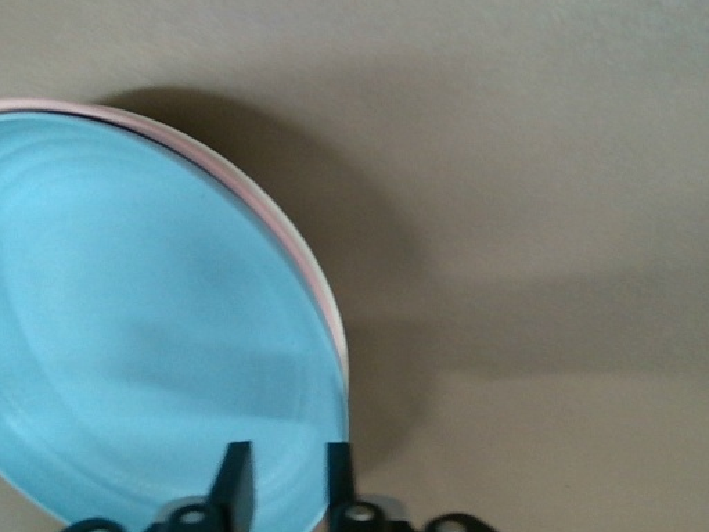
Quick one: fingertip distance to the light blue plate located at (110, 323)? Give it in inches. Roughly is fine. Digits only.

4

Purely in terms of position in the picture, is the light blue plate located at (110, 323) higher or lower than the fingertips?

higher

